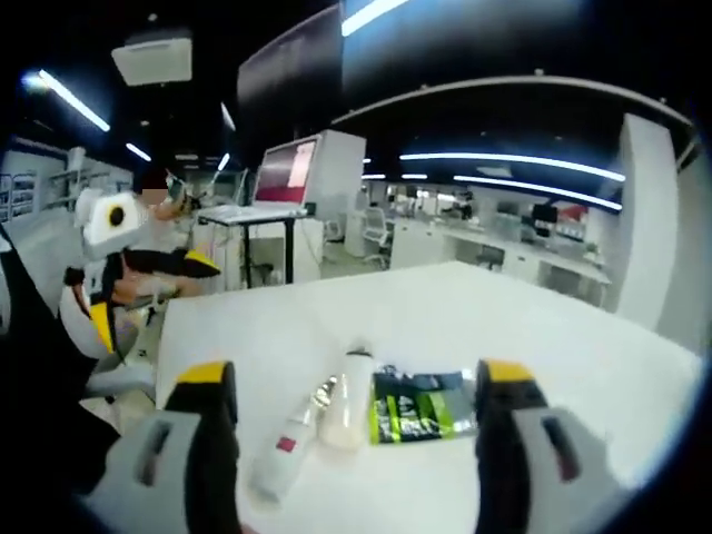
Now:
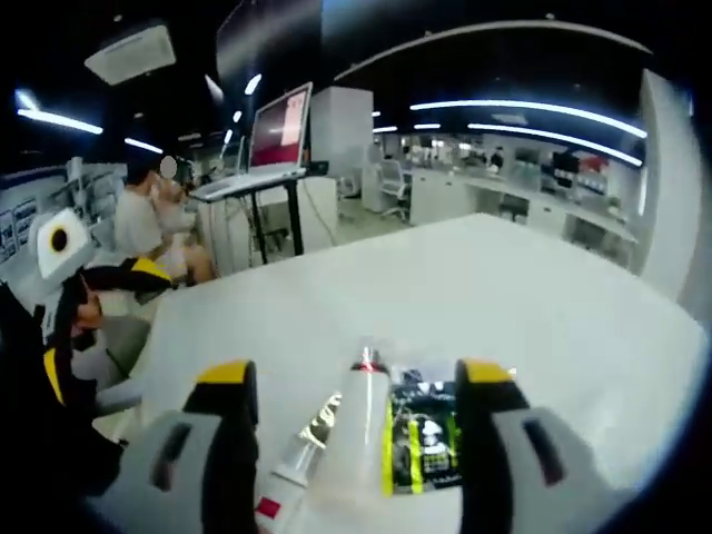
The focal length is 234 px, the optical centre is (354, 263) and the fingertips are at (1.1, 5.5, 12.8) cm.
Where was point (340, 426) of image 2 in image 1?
[338, 396]
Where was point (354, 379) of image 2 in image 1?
[348, 365]
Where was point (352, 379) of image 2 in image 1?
[346, 365]
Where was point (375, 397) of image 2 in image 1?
[363, 379]
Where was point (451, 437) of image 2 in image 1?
[421, 408]
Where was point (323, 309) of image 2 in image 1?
[316, 324]
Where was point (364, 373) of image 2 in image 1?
[359, 359]
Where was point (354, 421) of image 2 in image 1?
[347, 392]
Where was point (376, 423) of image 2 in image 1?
[363, 395]
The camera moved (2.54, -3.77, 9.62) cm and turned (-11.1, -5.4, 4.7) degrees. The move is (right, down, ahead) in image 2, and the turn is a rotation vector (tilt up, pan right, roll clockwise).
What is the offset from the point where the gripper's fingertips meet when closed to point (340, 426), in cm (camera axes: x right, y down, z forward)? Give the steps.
Match in image 1: (338, 396)
Lens distortion: too large to triangulate
Depth ~ 14.7 cm
Right of the camera ~ -1.1 cm
Down from the camera ~ 12.5 cm
From the fingertips = (right, down, depth) - fingertips = (-1.1, 12.5, 14.7) - (1.1, 5.5, 12.8) = (-2.2, 7.0, 1.9) cm
Is that point where the fingertips would close? no
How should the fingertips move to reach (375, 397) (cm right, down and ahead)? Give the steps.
Match in image 1: (363, 379)
Lens distortion: too large to triangulate
Depth ~ 16.8 cm
Right of the camera ~ 1.7 cm
Down from the camera ~ 11.0 cm
From the fingertips = (right, down, depth) - fingertips = (1.7, 11.0, 16.8) - (1.1, 5.5, 12.8) = (0.6, 5.5, 4.0) cm
Is that point where the fingertips would close? no
